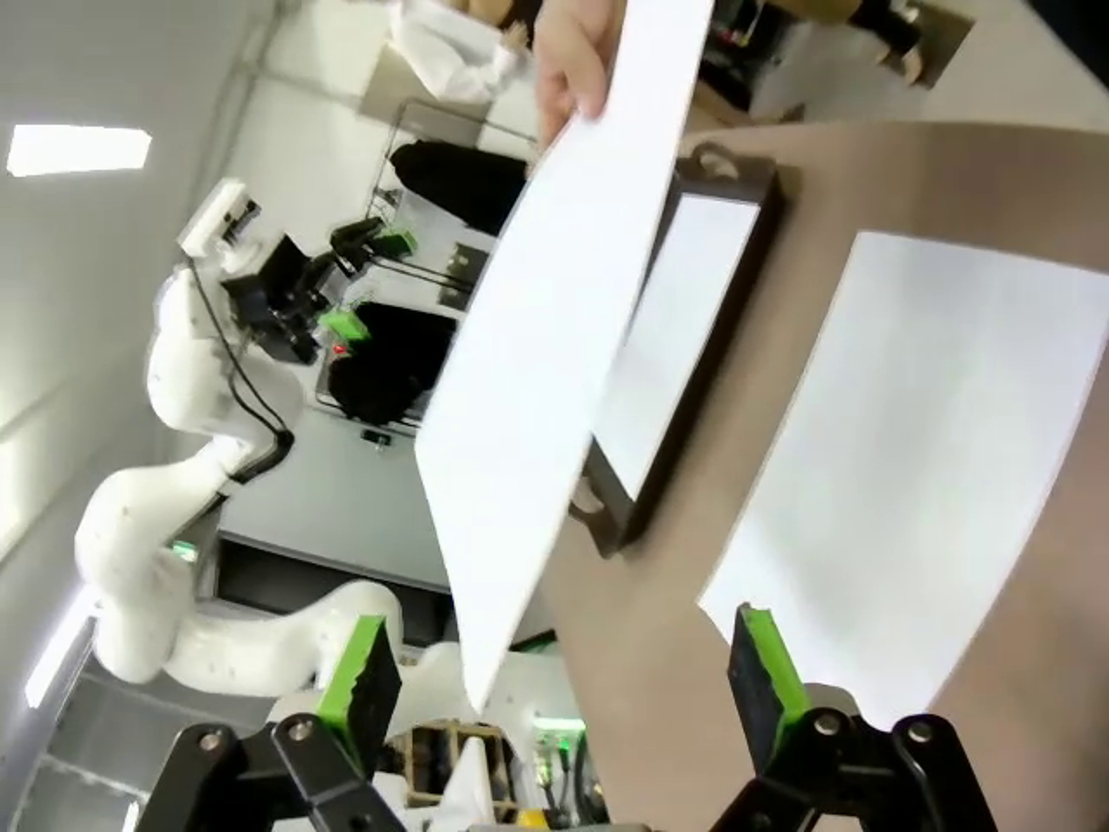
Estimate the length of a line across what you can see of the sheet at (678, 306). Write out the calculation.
True size ≈ 30.2 cm
Endpoints: (613, 467), (722, 199)
Apparent size = √((722 - 613)² + (467 - 199)²) = 289 px
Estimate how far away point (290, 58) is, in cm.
348.9
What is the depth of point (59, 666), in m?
2.509
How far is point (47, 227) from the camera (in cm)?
185.0
